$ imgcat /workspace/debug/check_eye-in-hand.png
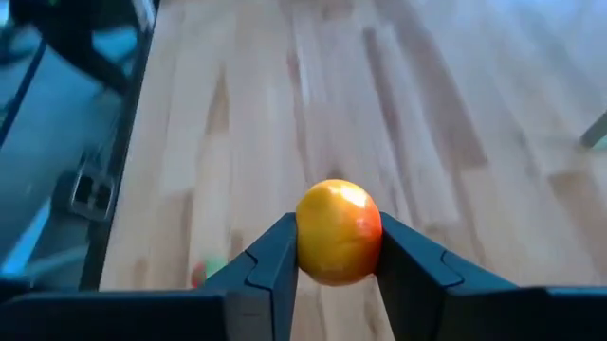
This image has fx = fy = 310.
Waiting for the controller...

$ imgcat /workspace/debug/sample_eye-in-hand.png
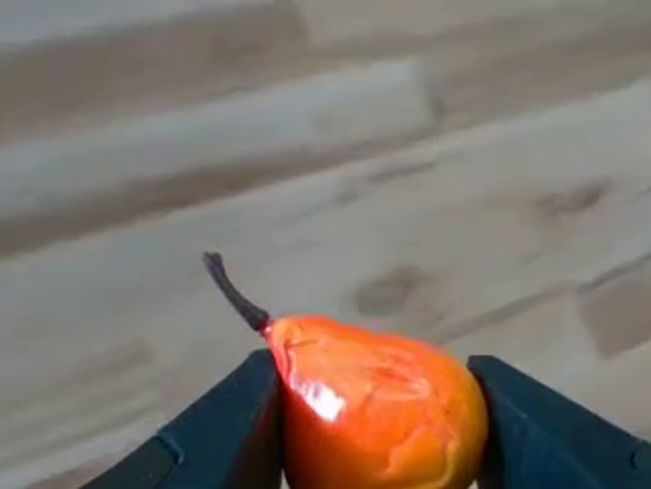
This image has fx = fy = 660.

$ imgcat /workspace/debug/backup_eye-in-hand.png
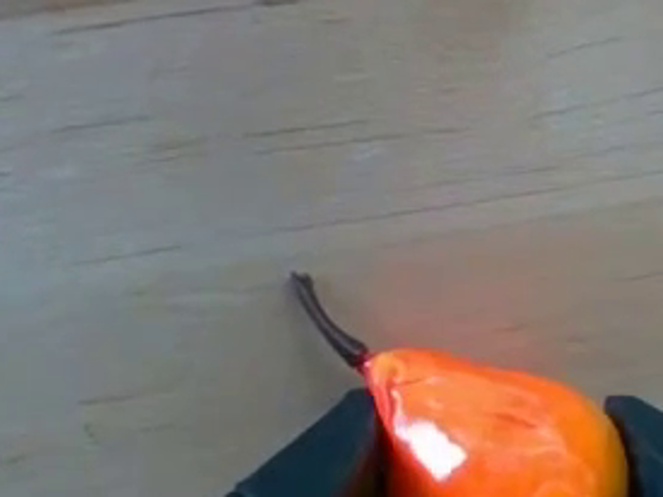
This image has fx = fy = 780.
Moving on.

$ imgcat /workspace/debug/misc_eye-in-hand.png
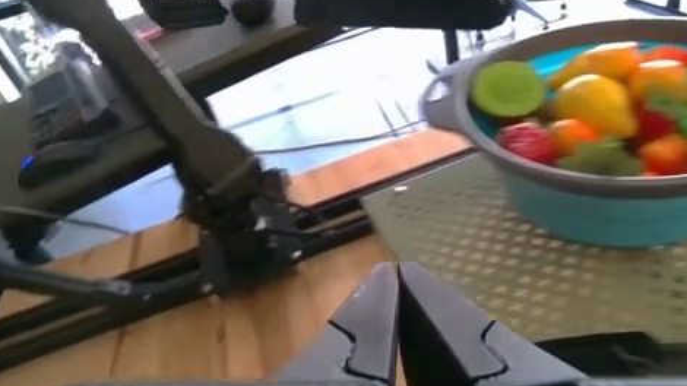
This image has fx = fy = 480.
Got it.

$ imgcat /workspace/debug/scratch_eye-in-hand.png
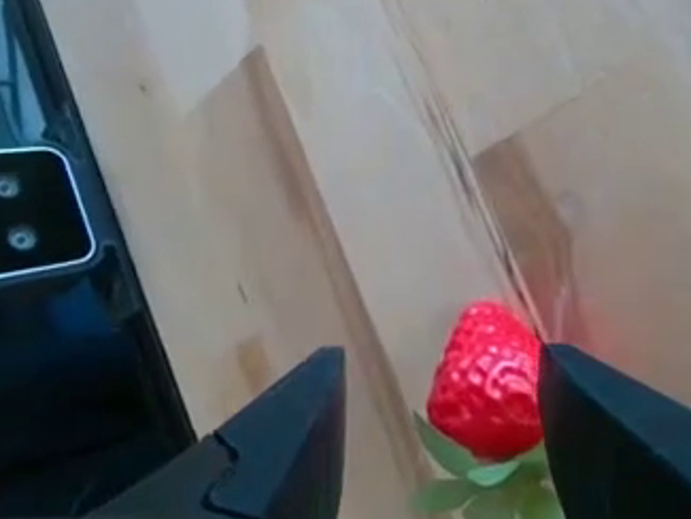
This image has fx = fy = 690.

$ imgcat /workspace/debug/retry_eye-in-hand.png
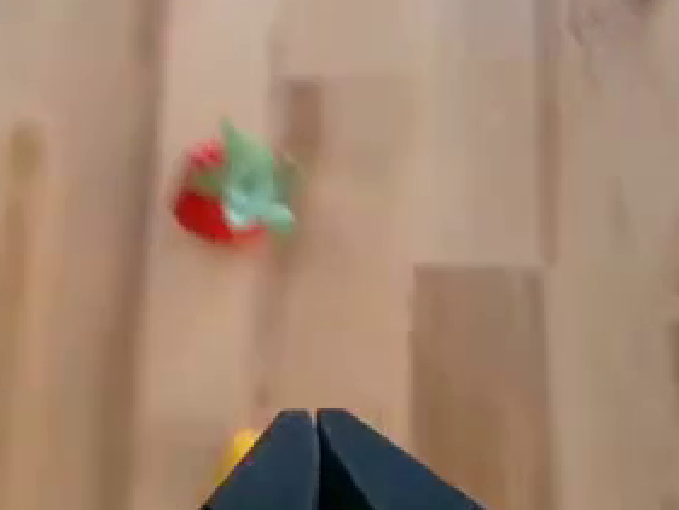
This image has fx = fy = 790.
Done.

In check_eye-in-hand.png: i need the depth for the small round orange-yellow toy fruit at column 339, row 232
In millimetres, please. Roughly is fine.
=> around 88 millimetres
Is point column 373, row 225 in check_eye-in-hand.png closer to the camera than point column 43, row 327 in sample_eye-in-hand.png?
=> yes
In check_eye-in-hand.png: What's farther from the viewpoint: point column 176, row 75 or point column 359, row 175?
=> point column 176, row 75
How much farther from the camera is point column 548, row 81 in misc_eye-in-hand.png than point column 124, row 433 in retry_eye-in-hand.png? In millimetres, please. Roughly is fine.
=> 100 millimetres
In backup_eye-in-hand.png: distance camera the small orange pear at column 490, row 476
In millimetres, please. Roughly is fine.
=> around 86 millimetres
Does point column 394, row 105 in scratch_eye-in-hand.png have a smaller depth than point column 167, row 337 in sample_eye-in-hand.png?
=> yes
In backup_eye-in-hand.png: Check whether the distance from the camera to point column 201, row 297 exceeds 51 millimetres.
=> yes
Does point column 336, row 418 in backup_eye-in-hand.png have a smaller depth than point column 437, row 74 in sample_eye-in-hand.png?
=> yes
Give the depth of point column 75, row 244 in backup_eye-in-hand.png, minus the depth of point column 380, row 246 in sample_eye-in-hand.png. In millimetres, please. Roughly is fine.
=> -206 millimetres
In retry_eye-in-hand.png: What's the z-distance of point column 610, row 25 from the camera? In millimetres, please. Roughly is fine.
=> around 256 millimetres
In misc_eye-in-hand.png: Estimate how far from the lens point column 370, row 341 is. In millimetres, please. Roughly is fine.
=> around 67 millimetres
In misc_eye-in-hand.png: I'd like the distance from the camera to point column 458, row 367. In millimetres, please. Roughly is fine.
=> around 62 millimetres
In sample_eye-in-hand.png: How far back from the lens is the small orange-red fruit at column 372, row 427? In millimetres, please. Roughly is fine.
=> around 87 millimetres
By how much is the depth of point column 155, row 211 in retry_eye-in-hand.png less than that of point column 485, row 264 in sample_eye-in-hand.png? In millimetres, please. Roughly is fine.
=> 66 millimetres
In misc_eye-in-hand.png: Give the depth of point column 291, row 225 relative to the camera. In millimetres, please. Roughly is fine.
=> around 587 millimetres
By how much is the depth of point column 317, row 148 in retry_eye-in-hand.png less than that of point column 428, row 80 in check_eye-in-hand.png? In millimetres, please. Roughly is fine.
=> 99 millimetres
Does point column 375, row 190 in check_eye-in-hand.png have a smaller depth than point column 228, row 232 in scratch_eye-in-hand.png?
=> no
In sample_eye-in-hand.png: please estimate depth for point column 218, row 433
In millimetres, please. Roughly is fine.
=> around 73 millimetres
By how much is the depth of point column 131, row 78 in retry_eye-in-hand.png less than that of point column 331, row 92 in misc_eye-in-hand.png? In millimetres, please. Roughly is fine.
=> 2630 millimetres
